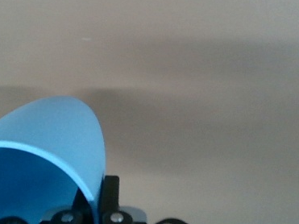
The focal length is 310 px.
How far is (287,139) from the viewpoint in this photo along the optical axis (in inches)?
12.69

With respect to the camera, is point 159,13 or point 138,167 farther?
point 138,167

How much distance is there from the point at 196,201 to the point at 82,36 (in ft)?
0.67

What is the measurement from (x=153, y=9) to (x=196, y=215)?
8.54 inches

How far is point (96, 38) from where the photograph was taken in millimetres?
262

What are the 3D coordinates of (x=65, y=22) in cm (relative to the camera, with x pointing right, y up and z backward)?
(-7.1, 7.5, -25.4)

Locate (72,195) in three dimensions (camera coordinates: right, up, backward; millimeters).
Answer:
(-48, -51, -192)

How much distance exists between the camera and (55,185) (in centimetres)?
20.1

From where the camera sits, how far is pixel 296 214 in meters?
0.36

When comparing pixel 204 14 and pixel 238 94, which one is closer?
pixel 204 14

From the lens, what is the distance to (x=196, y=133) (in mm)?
307

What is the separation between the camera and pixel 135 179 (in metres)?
0.32

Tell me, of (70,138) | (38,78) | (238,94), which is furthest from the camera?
(238,94)

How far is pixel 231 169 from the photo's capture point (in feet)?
1.07

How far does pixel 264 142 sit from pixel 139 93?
0.445ft

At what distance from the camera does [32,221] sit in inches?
6.88

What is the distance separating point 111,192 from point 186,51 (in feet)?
0.55

